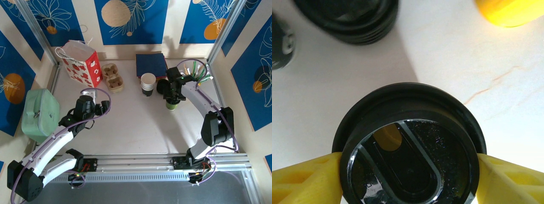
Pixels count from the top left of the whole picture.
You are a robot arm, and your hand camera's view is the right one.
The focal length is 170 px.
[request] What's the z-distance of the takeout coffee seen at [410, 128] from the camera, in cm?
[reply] Approximately 8.2 cm.
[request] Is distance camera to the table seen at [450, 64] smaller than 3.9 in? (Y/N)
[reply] N.
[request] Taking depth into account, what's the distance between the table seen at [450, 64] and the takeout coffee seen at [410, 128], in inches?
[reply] Close to 5.8 in.
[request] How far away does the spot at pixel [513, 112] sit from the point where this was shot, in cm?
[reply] Its depth is about 21.7 cm.
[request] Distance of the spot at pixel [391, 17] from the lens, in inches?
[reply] Close to 6.0 in.
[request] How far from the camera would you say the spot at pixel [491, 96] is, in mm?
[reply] The camera is 213 mm from the spot at pixel [491, 96].
